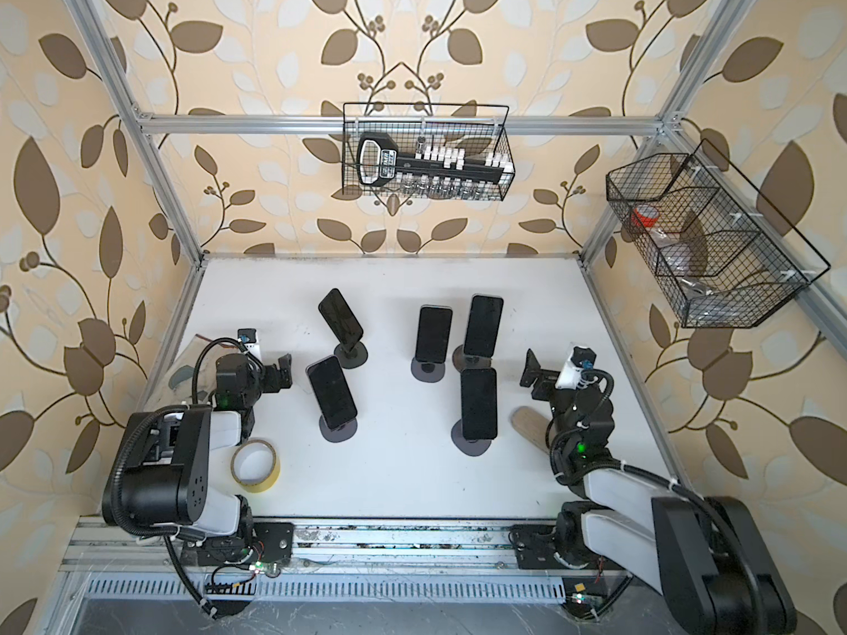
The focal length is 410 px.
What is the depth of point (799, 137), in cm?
65.2
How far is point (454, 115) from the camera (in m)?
0.923
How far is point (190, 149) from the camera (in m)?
1.007
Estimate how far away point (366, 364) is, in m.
1.007
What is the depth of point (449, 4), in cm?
76.8
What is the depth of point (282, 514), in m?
0.792
